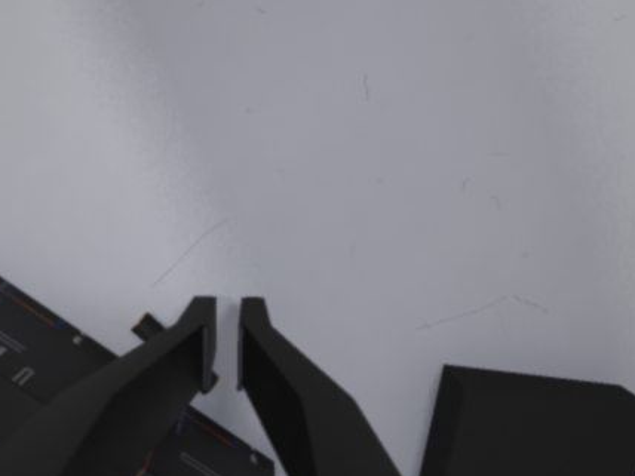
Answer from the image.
How far is the box near (533, 458) from where the picture was taken?
A. 93 mm B. 134 mm C. 193 mm D. 65 mm
C.
How far off is pixel (258, 110) from the box near (533, 458)?
A. 186 mm B. 295 mm
A.
the camera and pixel (555, 83) less than 440 mm apart?
A. No B. Yes
B.
Check whether the distance from the camera to pixel (270, 15) exceeds 400 mm.
A. No B. Yes
A.
Give me the range from the camera to pixel (414, 58).
A. 176 mm B. 85 mm
A.
Quick one: depth of pixel (387, 20)?
A. 172 mm B. 318 mm
A.
Need depth of pixel (258, 110) from the camera.
A. 84 mm B. 42 mm C. 171 mm
C.
Measure the straight-line distance from pixel (270, 15) to pixel (540, 180).
A. 30 mm B. 49 mm C. 80 mm D. 132 mm
D.
